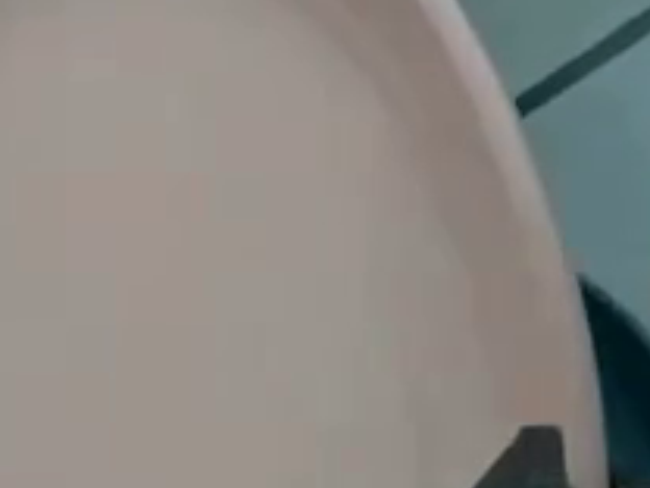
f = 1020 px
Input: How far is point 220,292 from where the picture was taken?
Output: Estimated at 14.6 cm.
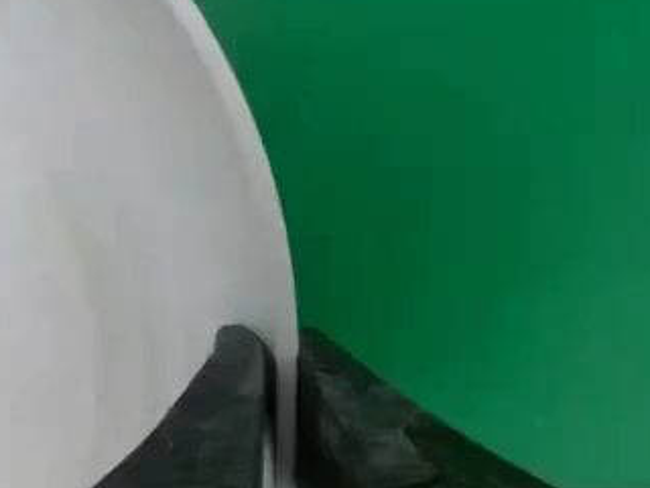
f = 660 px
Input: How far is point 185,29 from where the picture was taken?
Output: Estimated at 9.7 cm.
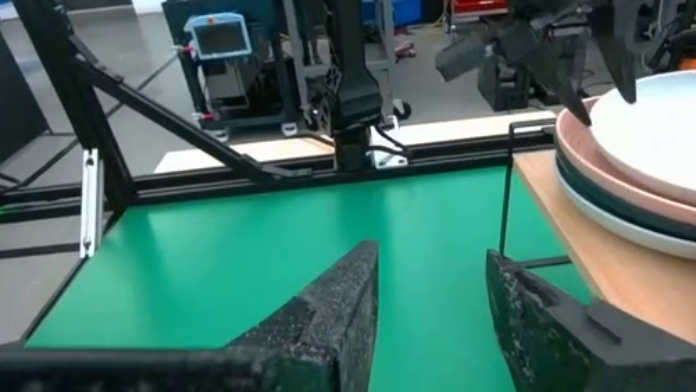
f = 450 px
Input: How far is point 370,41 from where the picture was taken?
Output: Estimated at 298.9 cm.
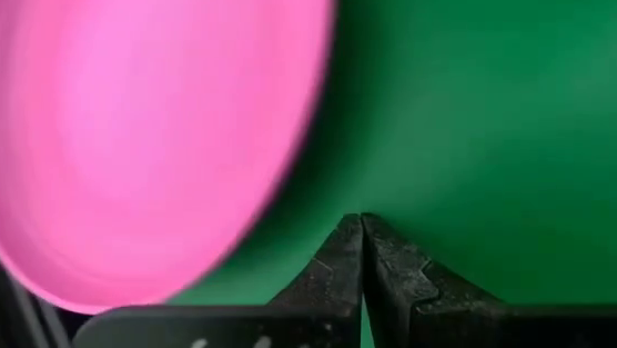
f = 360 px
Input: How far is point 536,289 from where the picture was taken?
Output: Estimated at 9.3 cm.
